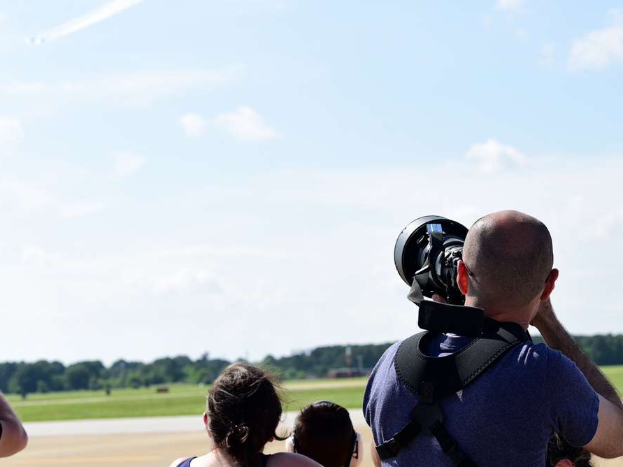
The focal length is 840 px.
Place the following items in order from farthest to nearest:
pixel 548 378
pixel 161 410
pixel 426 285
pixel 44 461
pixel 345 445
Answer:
pixel 161 410, pixel 44 461, pixel 345 445, pixel 426 285, pixel 548 378

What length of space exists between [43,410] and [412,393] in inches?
2146

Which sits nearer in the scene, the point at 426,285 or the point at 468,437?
the point at 468,437

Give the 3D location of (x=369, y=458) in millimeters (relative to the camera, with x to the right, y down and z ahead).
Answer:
(1061, 4109, 15444)

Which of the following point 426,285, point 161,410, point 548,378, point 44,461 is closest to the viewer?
point 548,378

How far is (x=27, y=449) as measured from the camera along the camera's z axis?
2319 centimetres

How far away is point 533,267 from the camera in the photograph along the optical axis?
2891 millimetres

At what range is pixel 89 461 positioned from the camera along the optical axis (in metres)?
18.8

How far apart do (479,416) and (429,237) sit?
1.04 metres

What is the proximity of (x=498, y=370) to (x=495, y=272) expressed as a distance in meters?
0.34

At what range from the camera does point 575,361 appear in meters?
3.08

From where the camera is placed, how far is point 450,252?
3461mm

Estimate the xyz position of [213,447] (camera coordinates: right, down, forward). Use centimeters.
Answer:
(-39, 84, 333)

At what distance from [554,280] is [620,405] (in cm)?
48

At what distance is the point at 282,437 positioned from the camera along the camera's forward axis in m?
3.77

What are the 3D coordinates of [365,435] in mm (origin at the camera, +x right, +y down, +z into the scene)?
(1285, 4831, 20165)

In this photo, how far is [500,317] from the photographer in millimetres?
2961

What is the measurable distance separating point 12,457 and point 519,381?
20.3 metres

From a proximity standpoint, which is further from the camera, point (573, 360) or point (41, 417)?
point (41, 417)

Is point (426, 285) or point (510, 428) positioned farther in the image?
point (426, 285)

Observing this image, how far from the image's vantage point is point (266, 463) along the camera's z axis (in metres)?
3.28

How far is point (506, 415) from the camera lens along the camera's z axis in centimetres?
280

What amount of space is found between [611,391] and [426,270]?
3.11 ft
